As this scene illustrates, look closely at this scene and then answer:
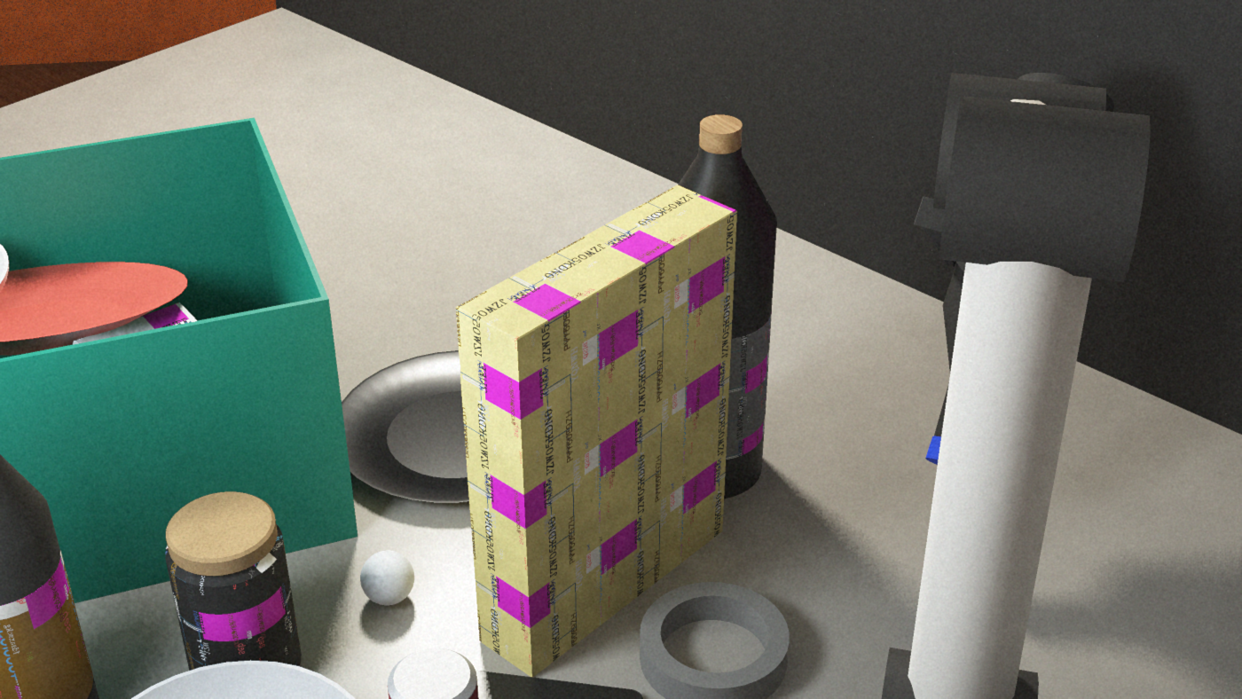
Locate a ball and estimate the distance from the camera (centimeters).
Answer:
(387, 577), 117.8 centimeters

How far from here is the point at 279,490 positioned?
3.983 feet

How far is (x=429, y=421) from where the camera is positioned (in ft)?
4.525

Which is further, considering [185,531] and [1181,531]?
[1181,531]

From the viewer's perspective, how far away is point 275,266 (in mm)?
1413

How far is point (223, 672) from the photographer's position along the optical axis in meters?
1.072

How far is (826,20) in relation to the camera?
1.494 meters

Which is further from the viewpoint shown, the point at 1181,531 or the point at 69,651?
the point at 1181,531

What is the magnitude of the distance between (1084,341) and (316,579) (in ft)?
2.296

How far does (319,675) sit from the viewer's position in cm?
106.4

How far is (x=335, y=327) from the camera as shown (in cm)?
150.4

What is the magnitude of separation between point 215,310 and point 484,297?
51.8cm

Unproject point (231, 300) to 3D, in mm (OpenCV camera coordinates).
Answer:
(-347, -44, 1453)

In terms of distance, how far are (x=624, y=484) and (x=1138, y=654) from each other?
38.8 centimetres

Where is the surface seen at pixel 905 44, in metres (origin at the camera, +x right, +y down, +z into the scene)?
(0.252, -0.270, 1.443)

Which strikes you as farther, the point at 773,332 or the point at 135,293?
the point at 773,332

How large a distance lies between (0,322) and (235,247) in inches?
9.08

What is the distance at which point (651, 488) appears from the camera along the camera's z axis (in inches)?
45.77
